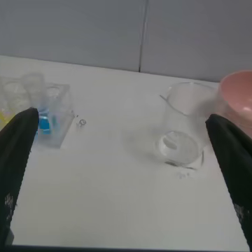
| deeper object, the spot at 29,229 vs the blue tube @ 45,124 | The blue tube @ 45,124. |
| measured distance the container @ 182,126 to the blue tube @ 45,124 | 21 cm. |
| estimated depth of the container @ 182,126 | 32 cm. |
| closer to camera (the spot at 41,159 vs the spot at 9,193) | The spot at 9,193. |
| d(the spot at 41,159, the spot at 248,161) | 32 cm. |
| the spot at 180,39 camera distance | 48 cm. |
